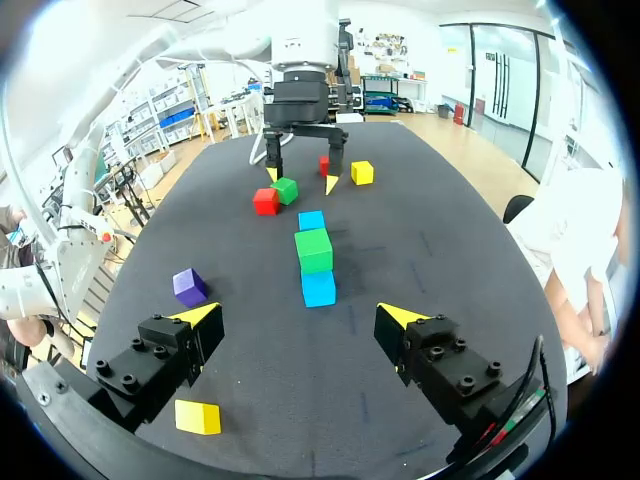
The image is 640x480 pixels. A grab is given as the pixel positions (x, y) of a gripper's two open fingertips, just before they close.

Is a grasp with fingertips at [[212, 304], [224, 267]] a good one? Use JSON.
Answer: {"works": false, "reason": "slips"}

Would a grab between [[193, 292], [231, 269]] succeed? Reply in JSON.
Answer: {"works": false, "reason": "finger_hits_object"}

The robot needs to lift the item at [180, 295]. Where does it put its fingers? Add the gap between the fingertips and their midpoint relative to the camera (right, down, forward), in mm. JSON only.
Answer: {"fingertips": [[187, 310], [200, 274]], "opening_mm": 51, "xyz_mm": [-135, 71, 223]}

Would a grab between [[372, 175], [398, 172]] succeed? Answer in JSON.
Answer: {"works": false, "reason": "misses"}

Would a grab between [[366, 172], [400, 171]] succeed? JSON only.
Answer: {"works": false, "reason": "finger_hits_object"}

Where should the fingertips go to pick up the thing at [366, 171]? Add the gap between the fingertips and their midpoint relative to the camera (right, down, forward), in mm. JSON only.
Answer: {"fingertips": [[347, 178], [375, 175]], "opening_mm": 52, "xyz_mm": [98, -98, 355]}

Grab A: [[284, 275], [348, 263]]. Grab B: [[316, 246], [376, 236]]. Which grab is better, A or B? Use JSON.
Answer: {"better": "A", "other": "finger_hits_object"}

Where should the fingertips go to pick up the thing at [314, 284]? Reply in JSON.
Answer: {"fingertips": [[290, 274], [342, 267]]}

